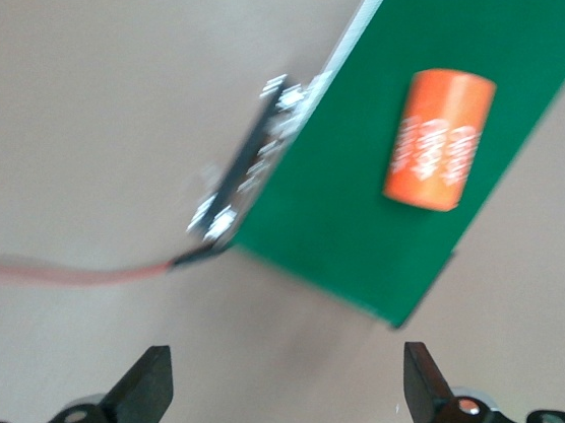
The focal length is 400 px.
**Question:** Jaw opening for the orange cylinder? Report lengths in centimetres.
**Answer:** 5.1 cm

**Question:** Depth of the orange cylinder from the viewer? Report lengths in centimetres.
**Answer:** 24.9 cm

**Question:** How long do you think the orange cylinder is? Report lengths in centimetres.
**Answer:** 8.8 cm

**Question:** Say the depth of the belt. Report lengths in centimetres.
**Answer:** 28.3 cm

